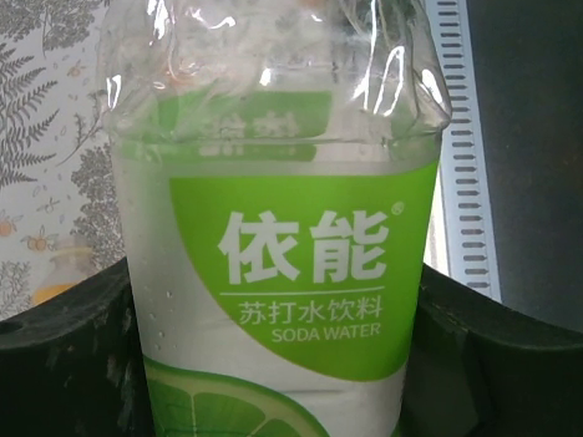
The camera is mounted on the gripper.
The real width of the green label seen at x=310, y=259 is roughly 0.04 m.
